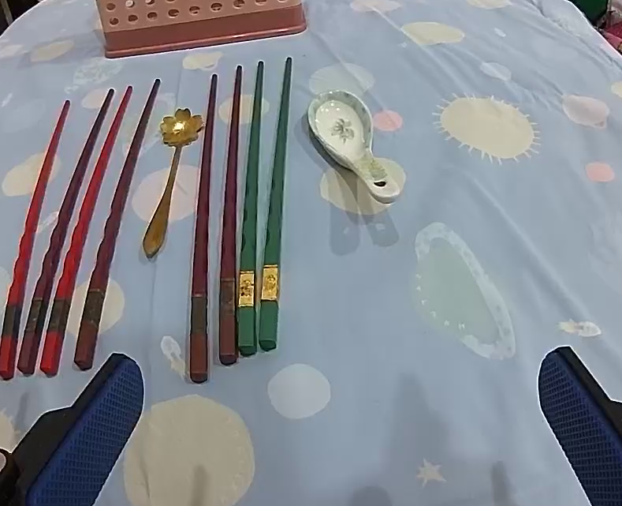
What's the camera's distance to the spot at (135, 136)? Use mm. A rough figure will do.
304 mm.

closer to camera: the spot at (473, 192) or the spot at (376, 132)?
The spot at (473, 192).

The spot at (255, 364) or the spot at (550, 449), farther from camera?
The spot at (255, 364).

